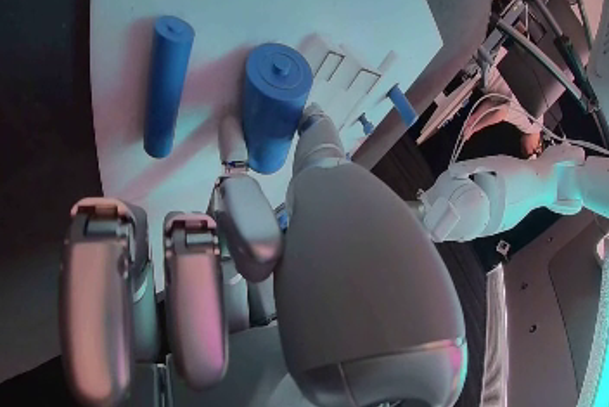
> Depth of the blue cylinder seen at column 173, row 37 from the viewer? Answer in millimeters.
65 mm.
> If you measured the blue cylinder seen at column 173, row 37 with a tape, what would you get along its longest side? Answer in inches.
1.9 in.
